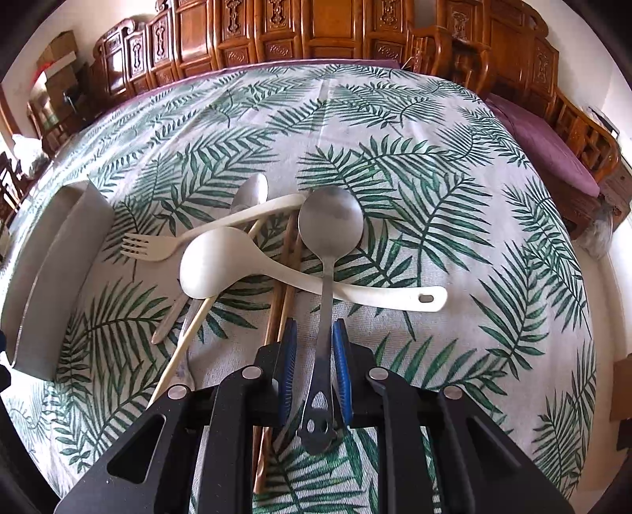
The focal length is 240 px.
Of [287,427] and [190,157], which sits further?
[190,157]

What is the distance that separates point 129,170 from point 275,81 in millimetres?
286

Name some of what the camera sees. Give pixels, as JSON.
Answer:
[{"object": "tray", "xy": [59, 257]}]

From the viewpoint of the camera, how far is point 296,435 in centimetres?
10.5

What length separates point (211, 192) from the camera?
0.19 m

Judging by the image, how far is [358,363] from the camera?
8.6cm

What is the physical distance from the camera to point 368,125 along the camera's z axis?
23.6cm

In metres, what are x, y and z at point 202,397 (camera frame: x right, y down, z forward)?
(-0.038, 0.045, 0.068)

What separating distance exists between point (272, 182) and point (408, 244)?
11.9 cm

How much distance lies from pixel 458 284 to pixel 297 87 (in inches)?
14.34

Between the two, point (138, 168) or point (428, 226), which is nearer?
point (428, 226)

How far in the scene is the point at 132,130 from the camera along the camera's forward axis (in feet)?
1.04

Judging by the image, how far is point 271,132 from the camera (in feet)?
0.77

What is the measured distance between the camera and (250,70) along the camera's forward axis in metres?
0.40

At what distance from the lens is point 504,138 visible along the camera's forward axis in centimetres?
24.3

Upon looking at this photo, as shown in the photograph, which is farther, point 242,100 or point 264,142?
point 242,100

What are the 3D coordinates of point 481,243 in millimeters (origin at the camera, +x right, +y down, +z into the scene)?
(129, -18, 156)

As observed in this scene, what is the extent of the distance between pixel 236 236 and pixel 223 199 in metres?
0.07
